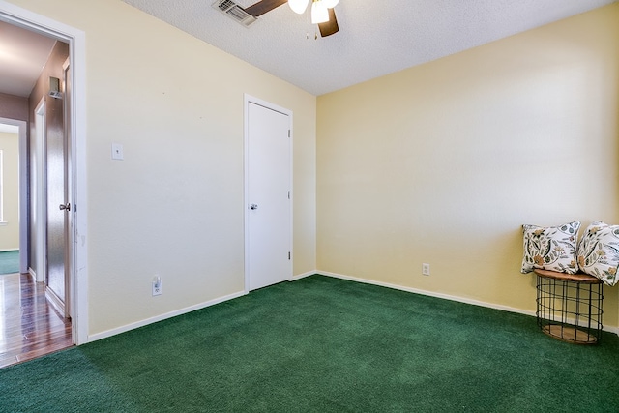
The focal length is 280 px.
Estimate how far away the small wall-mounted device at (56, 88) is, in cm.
266.0
